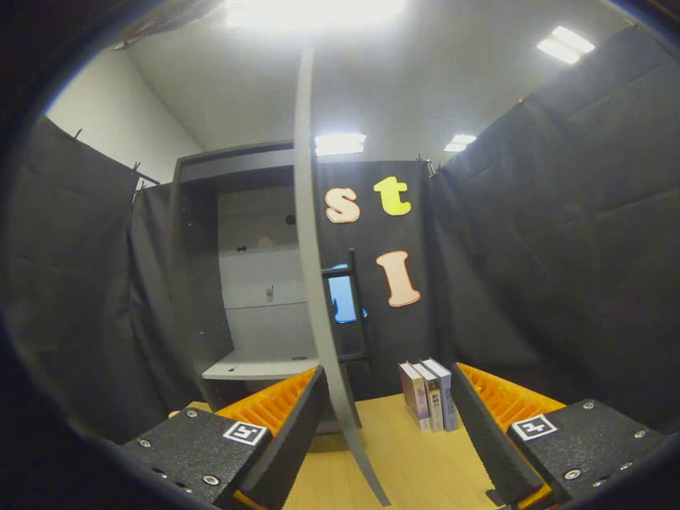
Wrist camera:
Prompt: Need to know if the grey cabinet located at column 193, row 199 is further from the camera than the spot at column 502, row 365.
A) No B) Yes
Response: A)

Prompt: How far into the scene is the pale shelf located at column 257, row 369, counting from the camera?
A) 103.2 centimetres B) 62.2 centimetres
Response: B)

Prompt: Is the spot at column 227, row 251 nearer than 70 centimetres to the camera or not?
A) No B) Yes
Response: A)

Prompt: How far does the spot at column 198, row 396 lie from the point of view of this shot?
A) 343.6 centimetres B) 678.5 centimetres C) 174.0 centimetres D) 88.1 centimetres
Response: D)

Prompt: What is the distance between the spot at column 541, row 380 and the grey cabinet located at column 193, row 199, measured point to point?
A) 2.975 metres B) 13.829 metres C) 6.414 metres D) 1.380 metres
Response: D)

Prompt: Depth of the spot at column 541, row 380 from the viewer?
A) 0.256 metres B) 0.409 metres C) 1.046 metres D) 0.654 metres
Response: D)

